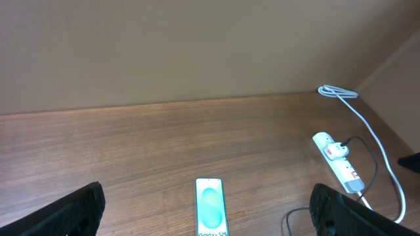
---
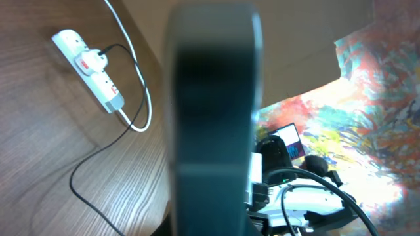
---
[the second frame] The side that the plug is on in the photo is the left.
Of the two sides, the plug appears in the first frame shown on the right.
